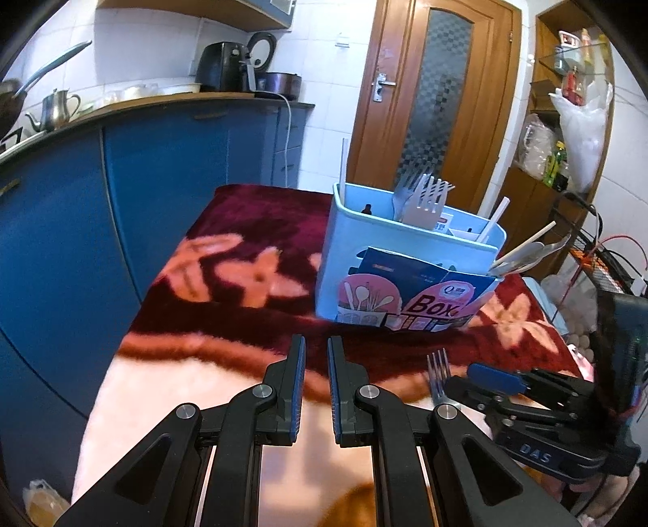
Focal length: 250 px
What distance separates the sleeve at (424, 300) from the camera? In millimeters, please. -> approx. 194 millimeters
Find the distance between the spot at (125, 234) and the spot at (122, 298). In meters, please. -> approx. 0.177 meters
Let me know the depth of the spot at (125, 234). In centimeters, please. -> approx. 46.9 centimeters
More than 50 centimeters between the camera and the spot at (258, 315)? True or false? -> false
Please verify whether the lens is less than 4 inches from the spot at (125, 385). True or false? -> false
